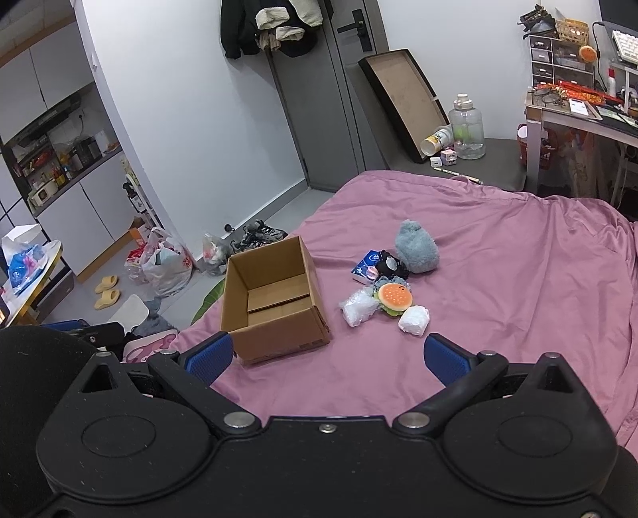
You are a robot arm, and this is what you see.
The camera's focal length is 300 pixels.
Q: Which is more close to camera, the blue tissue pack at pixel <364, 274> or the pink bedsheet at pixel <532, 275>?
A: the pink bedsheet
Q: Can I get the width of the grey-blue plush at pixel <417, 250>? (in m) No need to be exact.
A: approx. 0.10 m
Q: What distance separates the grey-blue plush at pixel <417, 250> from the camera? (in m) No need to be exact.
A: approx. 0.51 m
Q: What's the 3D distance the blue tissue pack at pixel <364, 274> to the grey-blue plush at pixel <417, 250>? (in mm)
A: approx. 113 mm
